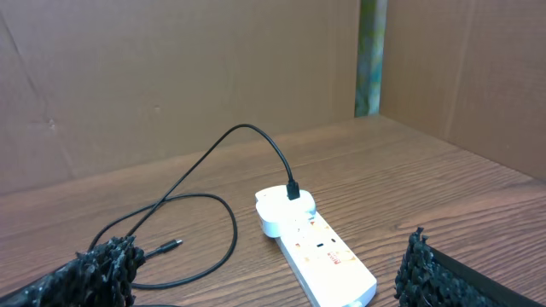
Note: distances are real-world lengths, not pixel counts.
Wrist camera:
Straight-line distance, pixel (24, 227) to pixel (404, 135)?
Answer: 71.9 centimeters
Is pixel (45, 158) located more distant from the camera compared to pixel (237, 275)?
Answer: yes
Is pixel (24, 227) set back farther from the camera than pixel (300, 273)?
Answer: yes
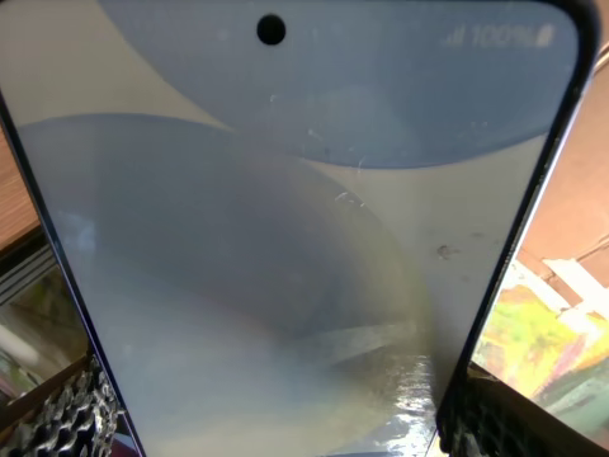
Straight-line distance, pixel (595, 80) to pixel (297, 164)?
Answer: 88.8 centimeters
Is pixel (593, 396) located more distant from the camera compared to pixel (300, 344)?
Answer: yes
Is pixel (341, 406) set back farther from the camera than pixel (595, 80)?
Answer: no
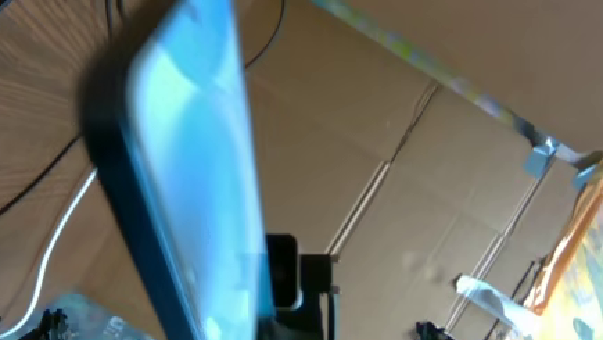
Straight-line distance, pixel (557, 272) to pixel (333, 249)?
Answer: 51.2 centimeters
Is pixel (524, 71) located more distant from the camera compared to pixel (524, 197)?
Answer: no
Is pixel (559, 10) set back farther from the camera than pixel (557, 272)?
Answer: no
